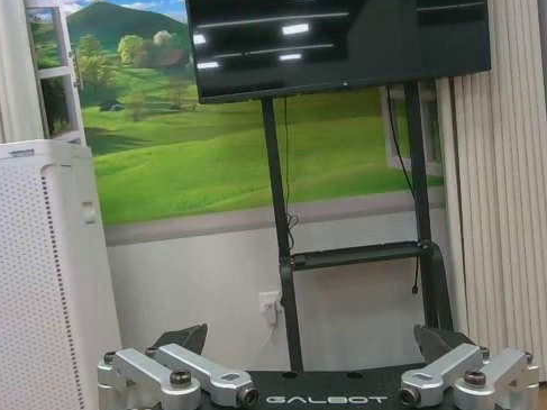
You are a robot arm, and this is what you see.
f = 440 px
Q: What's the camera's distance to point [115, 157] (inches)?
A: It's roughly 70 in from the lens.
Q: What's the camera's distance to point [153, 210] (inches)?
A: It's roughly 71 in from the lens.
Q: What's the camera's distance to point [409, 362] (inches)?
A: It's roughly 69 in from the lens.
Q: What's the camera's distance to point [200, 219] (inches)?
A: It's roughly 70 in from the lens.
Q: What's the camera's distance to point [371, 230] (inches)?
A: It's roughly 68 in from the lens.
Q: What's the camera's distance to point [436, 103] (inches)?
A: It's roughly 66 in from the lens.
